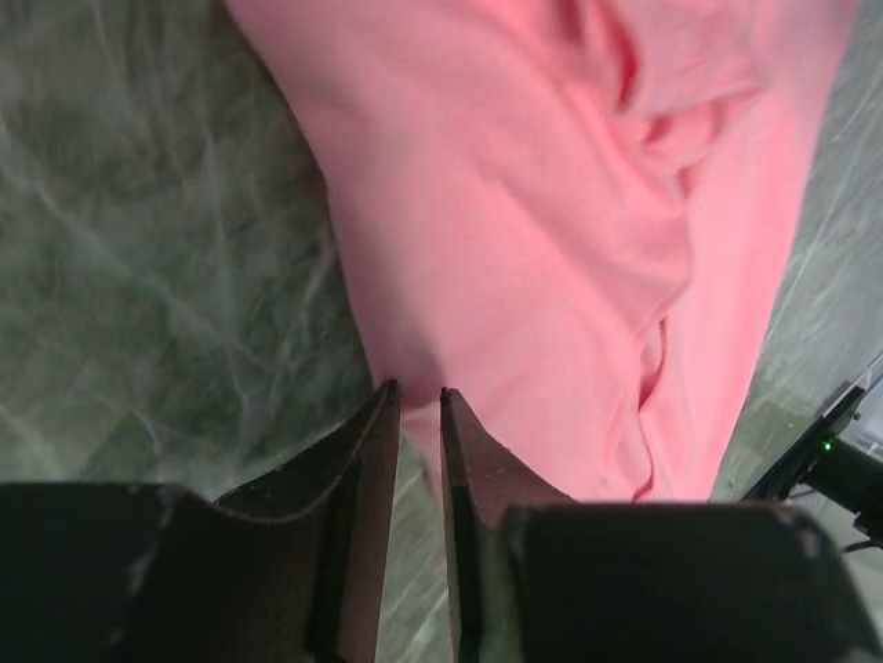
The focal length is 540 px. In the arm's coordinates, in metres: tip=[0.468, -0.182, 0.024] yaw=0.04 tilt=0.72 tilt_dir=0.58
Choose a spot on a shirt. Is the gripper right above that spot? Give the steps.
Shirt: pixel (552, 207)
Going straight down, the gripper lands at: (407, 389)
Error right in the image ~ 0.046 m
Error up in the image ~ 0.046 m
Image right, in the arm's axes = (cos(yaw), sin(yaw)) = (cos(0.04), sin(0.04)) = (0.999, 0.040)
Image up, in the arm's axes = (-sin(yaw), cos(yaw)) = (-0.040, 0.999)
Move = error right * image right + error up * image up = 0.046 * (0.999, 0.040) + 0.046 * (-0.040, 0.999) = (0.044, 0.048) m
Target = tip + move = (0.468, -0.182) + (0.044, 0.048) = (0.512, -0.134) m
Length of the move = sqrt(0.044**2 + 0.048**2) = 0.065 m
Lined up (within 0.02 m)? 0.065 >= 0.02, so no
